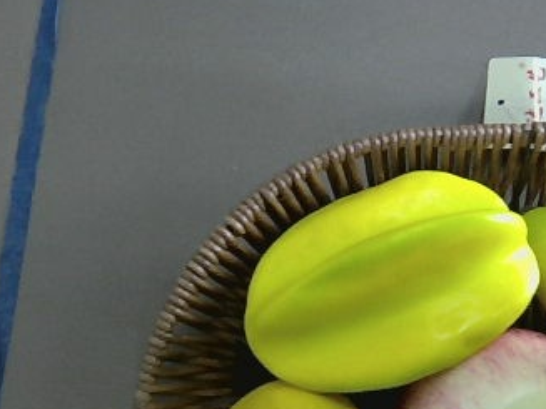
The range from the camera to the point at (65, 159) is 327 mm.
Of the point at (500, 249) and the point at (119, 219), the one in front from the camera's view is the point at (500, 249).
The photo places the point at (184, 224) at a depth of 325 mm.
